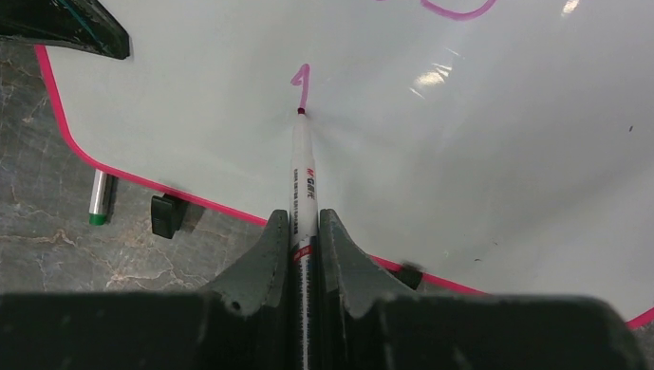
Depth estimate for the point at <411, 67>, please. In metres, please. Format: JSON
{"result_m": 0.163}
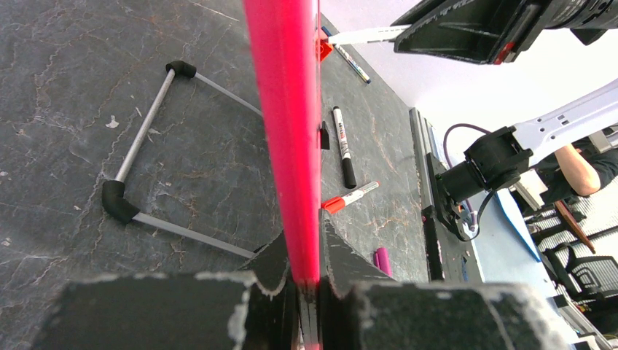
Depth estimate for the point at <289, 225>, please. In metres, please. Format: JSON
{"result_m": 0.065}
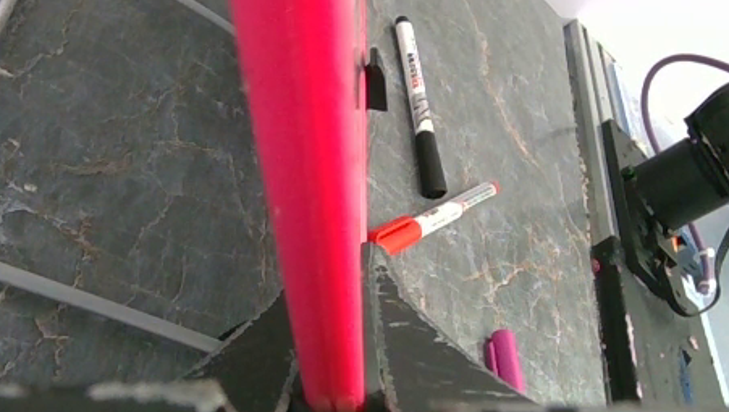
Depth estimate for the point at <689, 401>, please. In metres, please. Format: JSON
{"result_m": 0.472}
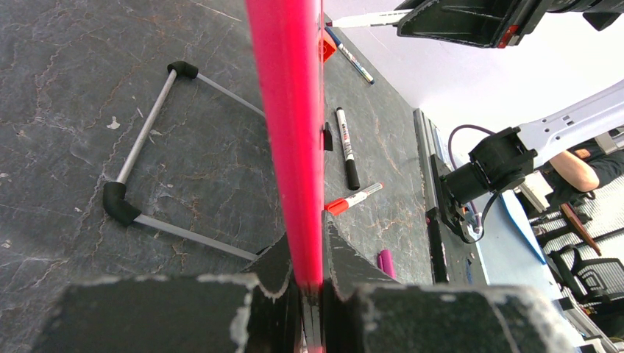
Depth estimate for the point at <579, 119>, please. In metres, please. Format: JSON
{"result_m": 0.467}
